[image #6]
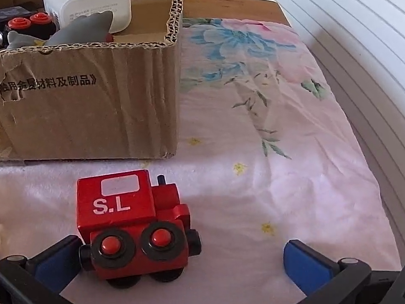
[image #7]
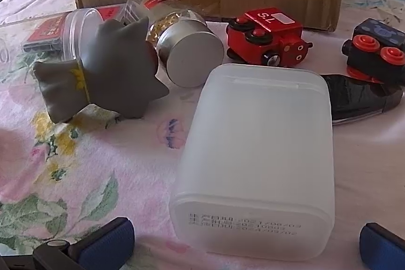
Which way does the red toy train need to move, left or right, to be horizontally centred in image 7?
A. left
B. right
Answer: A
